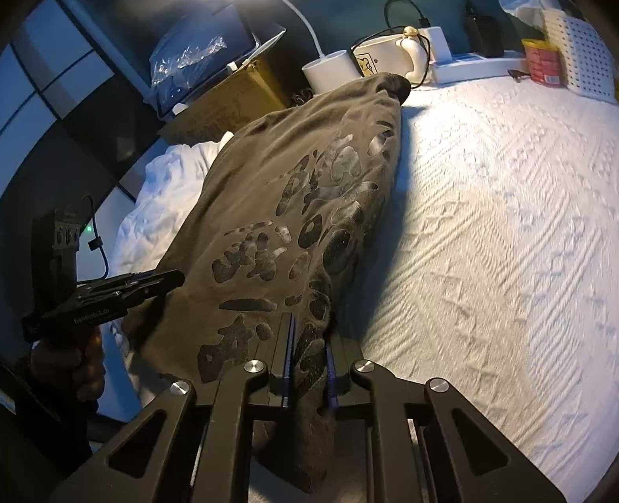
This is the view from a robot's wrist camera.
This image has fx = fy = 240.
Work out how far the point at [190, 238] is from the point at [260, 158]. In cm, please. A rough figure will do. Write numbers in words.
twelve centimetres

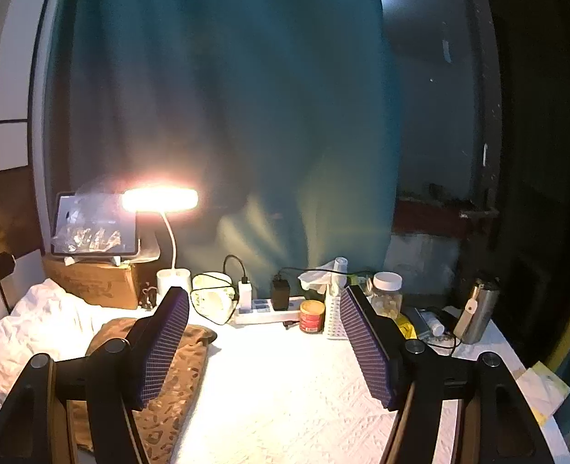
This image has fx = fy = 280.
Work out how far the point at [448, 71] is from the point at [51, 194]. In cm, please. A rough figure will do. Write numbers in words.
one hundred nine centimetres

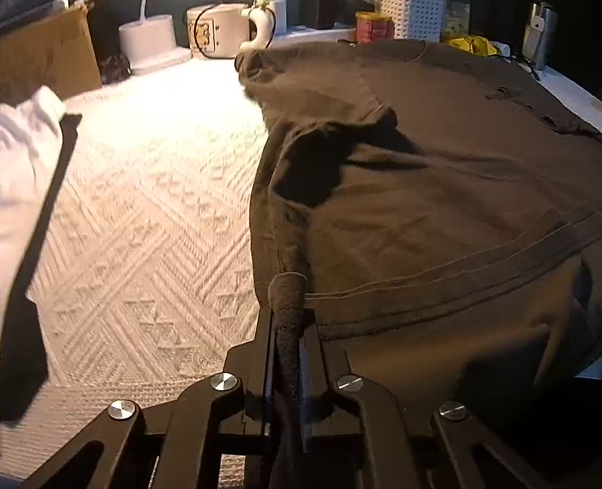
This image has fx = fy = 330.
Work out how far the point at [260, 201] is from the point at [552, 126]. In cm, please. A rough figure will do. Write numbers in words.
thirty-eight centimetres

